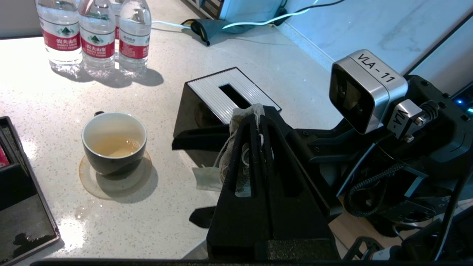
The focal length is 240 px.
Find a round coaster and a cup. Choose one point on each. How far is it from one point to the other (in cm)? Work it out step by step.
Round coaster: at (107, 187), depth: about 41.2 cm
Cup: at (114, 131), depth: about 40.8 cm
Difference across the image: about 9.8 cm
Depth difference = 41.2 - 40.8 = 0.4 cm
Total distance = sqrt(difference across the image^2 + depth difference^2) = sqrt(9.8^2 + 0.4^2) = 9.8 cm
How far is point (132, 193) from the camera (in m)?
0.423
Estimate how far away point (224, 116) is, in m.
0.386
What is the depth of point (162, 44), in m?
0.703
